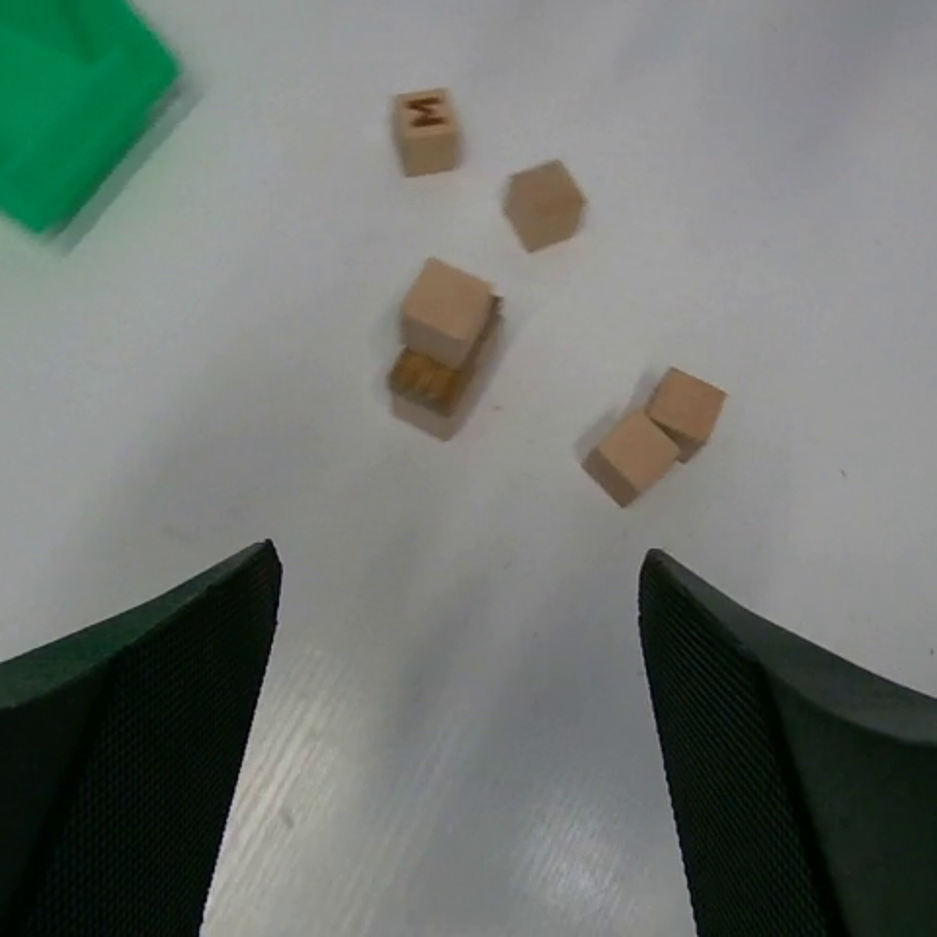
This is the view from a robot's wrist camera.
**What's the sideways direction that gets the gripper clear of the dash-marked wood block at (424, 125)?**
right

**Is the gripper located left or right of the plain tan wood block at (446, 303) in the camera view?**
right

**To reach the plain tan wood block at (446, 303), which vertical direction in the picture must the dash-marked wood block at (424, 125) travel?**
down

**Moving 30 centimeters along the pointing direction, do the gripper's fingertips overshoot the plain tan wood block at (446, 303)? Reply YES or NO.**
YES

**Would a 50 centimeters forward shift leave the gripper's fingertips beyond the dash-marked wood block at (424, 125)? Reply YES or NO.**
YES

